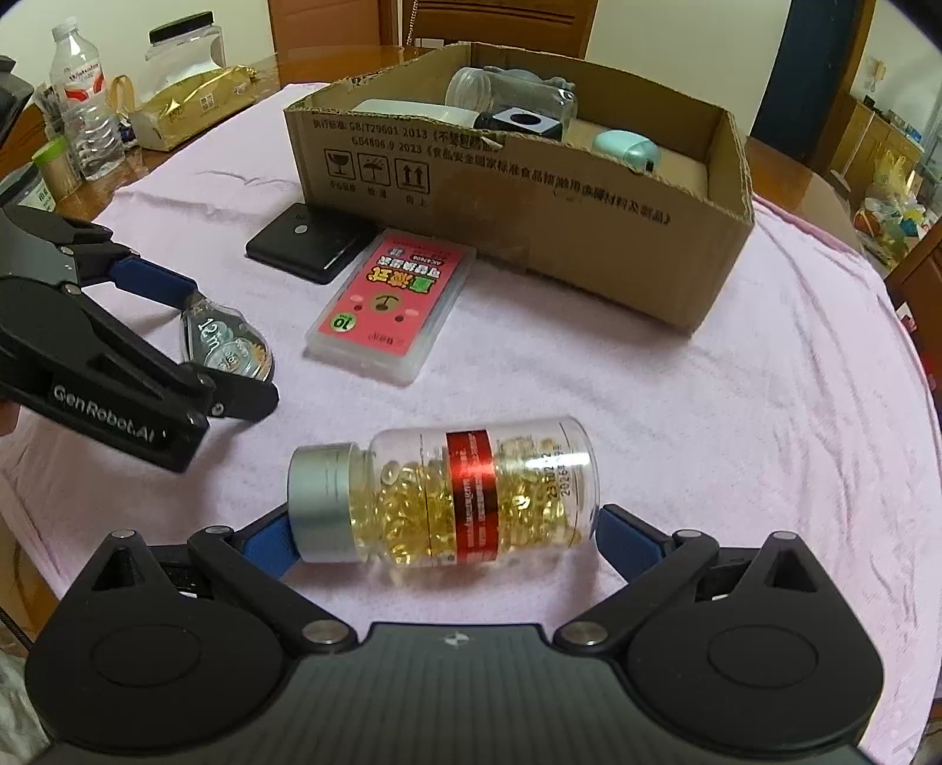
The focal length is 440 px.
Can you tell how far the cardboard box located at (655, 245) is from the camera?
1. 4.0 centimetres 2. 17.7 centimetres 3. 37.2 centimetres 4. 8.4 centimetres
2
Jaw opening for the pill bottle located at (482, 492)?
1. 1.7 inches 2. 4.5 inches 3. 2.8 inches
1
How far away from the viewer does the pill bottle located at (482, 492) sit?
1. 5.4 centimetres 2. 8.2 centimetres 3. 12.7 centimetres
3
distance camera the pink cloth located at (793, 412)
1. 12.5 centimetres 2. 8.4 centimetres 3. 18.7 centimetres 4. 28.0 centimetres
3
